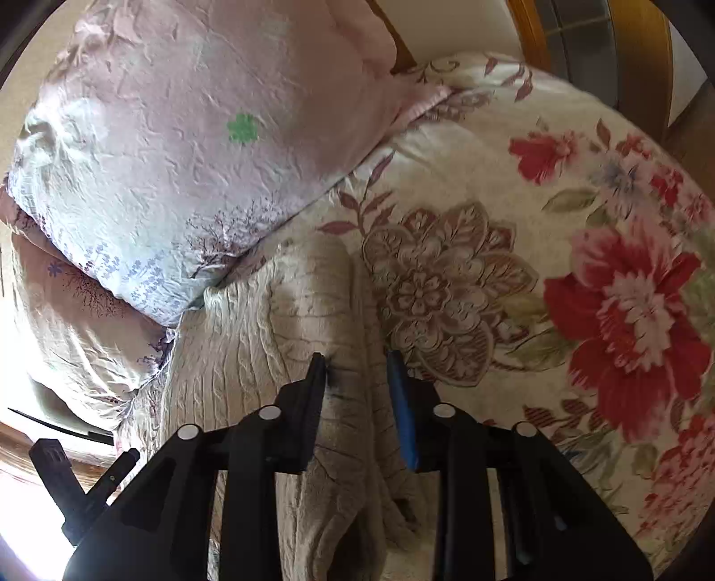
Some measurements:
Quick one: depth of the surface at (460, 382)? 13.0 centimeters
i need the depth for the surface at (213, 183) 18.7 centimeters
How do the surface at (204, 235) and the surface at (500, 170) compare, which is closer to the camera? the surface at (500, 170)
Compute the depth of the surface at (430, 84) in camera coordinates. 21.3 centimeters
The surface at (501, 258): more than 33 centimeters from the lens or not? no
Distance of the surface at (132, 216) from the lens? 16.6 centimeters
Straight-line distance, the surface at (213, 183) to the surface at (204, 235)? 5.6 centimeters
